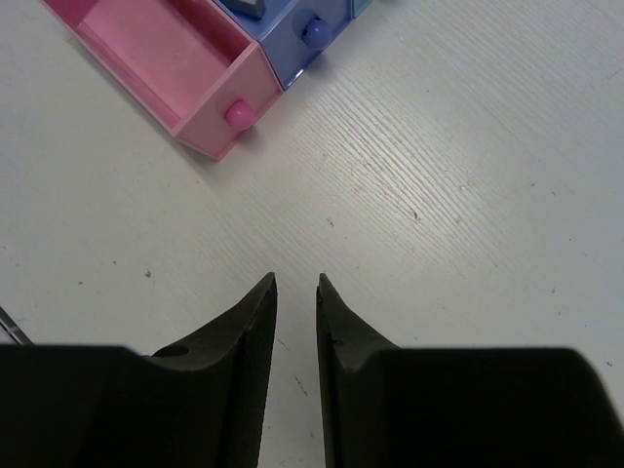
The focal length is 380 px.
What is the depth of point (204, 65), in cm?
29.5
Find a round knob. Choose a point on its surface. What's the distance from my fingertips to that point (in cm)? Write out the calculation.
Where the fingertips would meet: pixel (296, 282), depth ≈ 14.9 cm
Round knob: pixel (239, 116), depth ≈ 25.2 cm
Ahead = object depth − fingertip depth = 25.2 − 14.9 = 10.3 cm
Right of the fingertips ≈ -4.2 cm
Down from the fingertips ≈ -9.8 cm
Straight-line distance = √(ahead² + right² + down²) = √(10.3² + (-4.2)² + (-9.8)²) = 14.8 cm
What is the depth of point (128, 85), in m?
0.23
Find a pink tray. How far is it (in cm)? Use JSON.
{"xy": [178, 54], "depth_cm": 29.8}
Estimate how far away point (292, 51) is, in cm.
25.2
